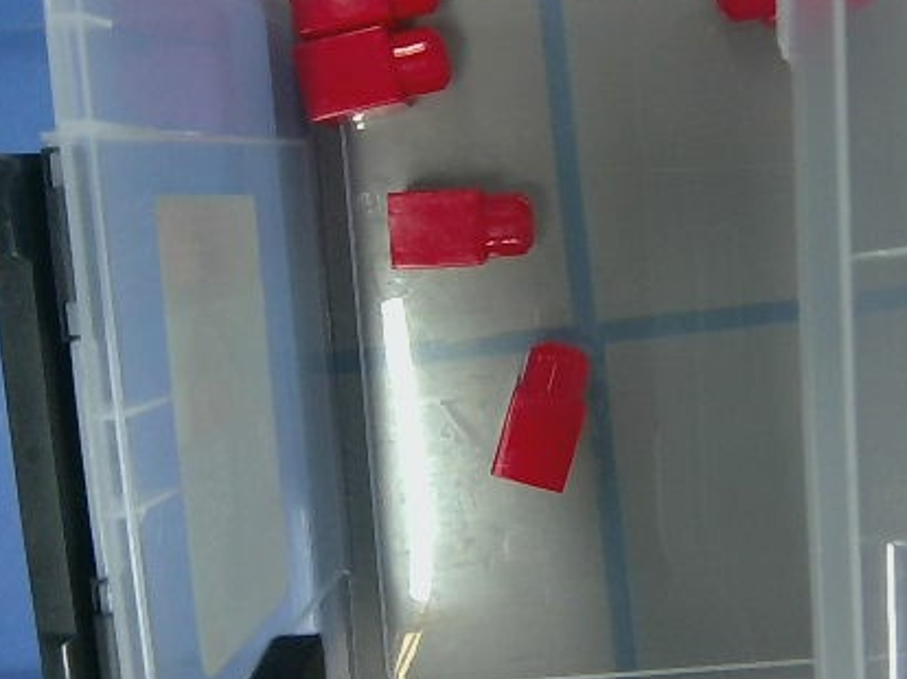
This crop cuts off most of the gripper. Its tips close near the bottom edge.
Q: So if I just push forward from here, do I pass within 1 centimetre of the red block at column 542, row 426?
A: no
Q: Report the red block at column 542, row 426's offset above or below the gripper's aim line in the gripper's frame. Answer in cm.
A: 2.6 centimetres down.
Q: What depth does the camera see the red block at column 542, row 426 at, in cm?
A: About 40.8 centimetres.
